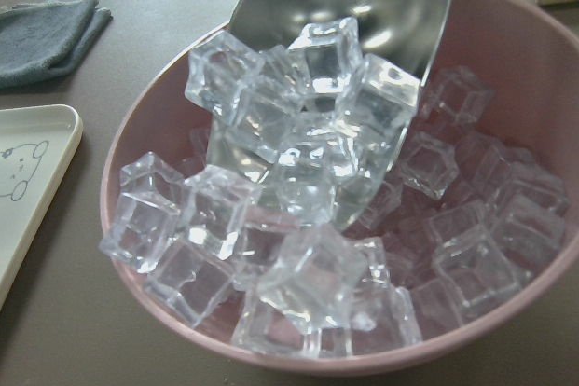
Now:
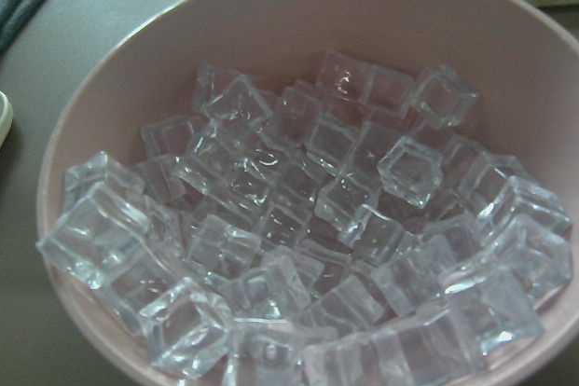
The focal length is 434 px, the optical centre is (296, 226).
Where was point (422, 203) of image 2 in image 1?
[438, 195]
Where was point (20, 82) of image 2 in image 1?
[89, 98]
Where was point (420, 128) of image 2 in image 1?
[442, 126]
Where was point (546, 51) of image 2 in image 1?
[551, 49]
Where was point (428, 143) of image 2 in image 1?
[446, 138]
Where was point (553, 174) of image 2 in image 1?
[560, 164]
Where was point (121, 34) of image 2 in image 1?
[174, 51]
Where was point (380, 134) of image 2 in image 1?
hidden
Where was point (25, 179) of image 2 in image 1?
[93, 182]
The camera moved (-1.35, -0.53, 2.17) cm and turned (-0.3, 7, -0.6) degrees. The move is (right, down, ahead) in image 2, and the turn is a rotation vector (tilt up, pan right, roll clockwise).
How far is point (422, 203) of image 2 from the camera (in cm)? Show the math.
Same point in image 1: (438, 195)
Lens distortion: small
Without the rotation = (438, 195) rotated by (0.3, -7, 0.6) degrees = (382, 195)
Disparity in x = 382 − 422 = -40 px
Pixels from centre = 382 − 296 = 86 px
Depth = (focal length × move right − pixels from centre × move ahead) / disparity = (434 × (-1.35) − 86 × 2.17) / (-40) = (-585.9 − 186.62) / (-40) = -772.52 / (-40) = 19.3 cm
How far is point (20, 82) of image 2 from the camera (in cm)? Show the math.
Same point in image 1: (89, 98)
Lens distortion: small
Without the rotation = (89, 98) rotated by (0.3, -7, 0.6) degrees = (21, 84)
Disparity in y = 84 − 82 = 2 px, too small to triangulate
Depth by eye ≈ 33.7 cm
